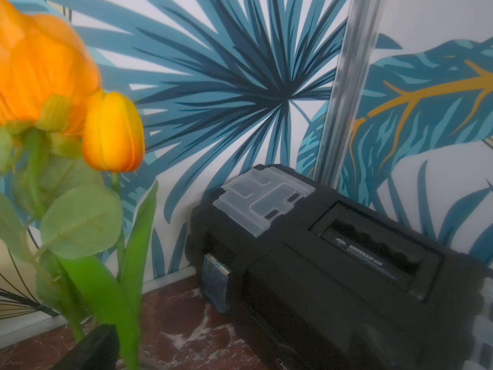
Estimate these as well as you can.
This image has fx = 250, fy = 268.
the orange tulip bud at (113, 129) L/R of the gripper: left
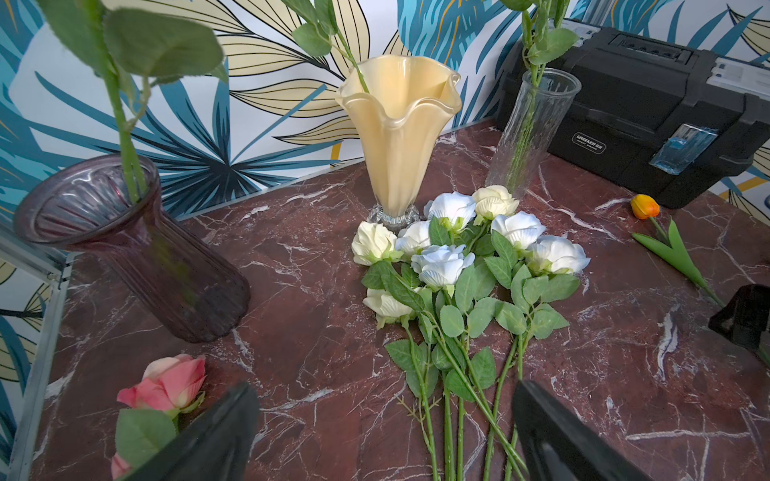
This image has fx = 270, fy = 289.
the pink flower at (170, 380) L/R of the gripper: left
